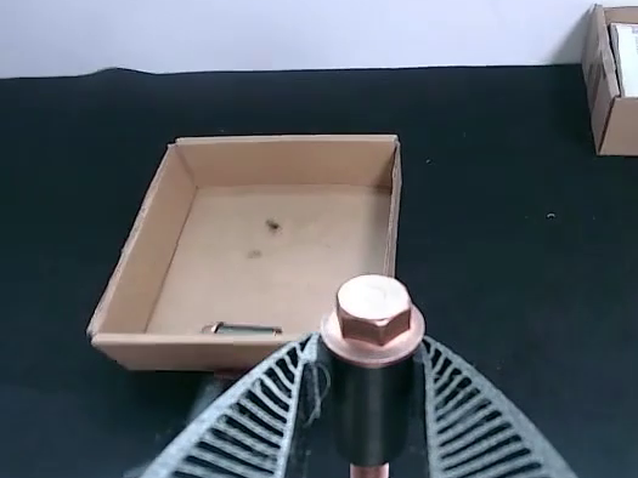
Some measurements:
The black sleeve sits 12 cm from the camera.
The span of the cardboard box from edge to edge is 17 cm.
